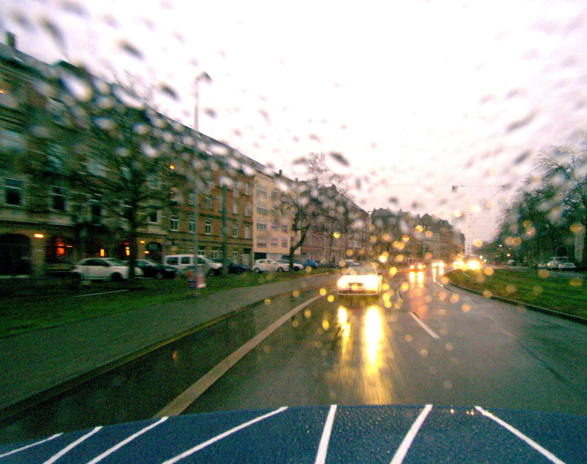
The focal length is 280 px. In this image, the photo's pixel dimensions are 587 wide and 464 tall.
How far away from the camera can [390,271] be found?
38.6 m

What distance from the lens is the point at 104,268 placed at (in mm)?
17888

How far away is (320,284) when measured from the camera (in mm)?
20188

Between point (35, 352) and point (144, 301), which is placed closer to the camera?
point (35, 352)

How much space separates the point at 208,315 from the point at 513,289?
44.3 ft

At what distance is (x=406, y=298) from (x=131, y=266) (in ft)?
44.6

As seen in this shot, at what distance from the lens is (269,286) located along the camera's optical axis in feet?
58.0

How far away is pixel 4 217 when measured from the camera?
2429 cm

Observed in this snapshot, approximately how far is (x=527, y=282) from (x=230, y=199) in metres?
36.3

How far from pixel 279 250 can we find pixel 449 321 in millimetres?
44416

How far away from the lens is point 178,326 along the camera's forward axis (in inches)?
290

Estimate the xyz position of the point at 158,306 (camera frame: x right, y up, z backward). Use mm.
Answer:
(-4374, -2531, -9894)

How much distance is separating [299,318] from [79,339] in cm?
505

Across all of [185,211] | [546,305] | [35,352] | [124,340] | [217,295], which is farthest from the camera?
[185,211]

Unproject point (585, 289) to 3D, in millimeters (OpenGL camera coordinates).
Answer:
(13743, -2624, -11122)

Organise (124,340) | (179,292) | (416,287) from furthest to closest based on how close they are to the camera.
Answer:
(416,287) → (179,292) → (124,340)

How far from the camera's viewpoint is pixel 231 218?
4193 centimetres

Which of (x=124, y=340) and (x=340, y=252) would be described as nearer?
(x=124, y=340)

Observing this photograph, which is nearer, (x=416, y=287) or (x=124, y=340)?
(x=124, y=340)

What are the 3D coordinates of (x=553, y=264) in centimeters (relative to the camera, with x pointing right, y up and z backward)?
(4014, -478, -3774)

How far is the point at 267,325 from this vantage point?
7.61 metres

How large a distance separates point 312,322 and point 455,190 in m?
13.4

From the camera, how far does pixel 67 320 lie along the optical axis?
310 inches
